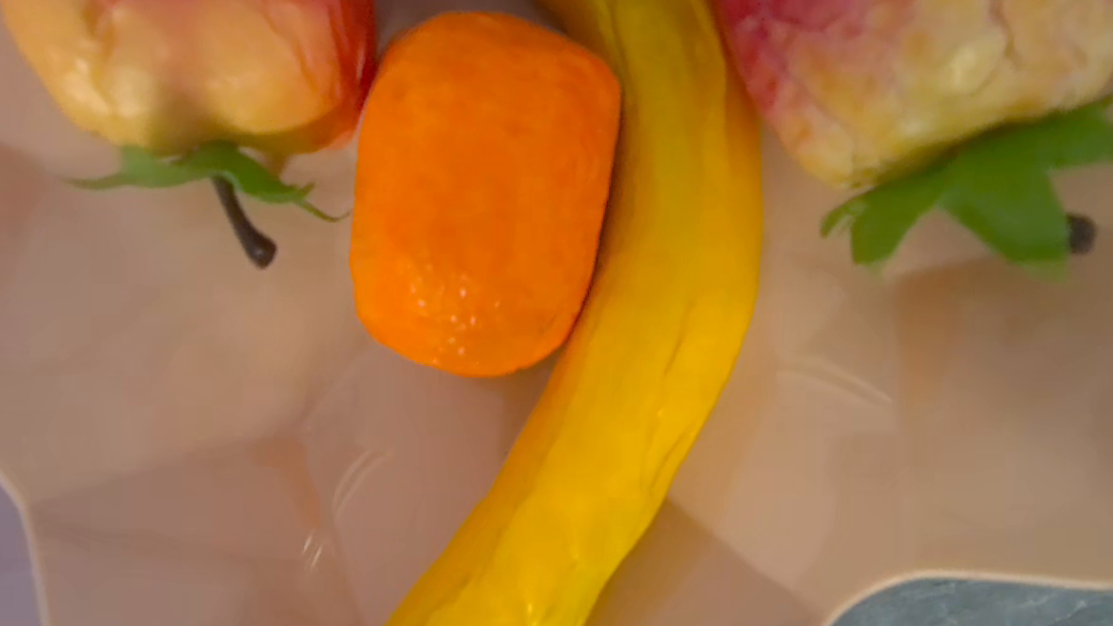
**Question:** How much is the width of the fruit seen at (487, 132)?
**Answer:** 3.9 centimetres.

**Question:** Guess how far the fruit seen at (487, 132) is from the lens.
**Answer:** 9.3 centimetres.

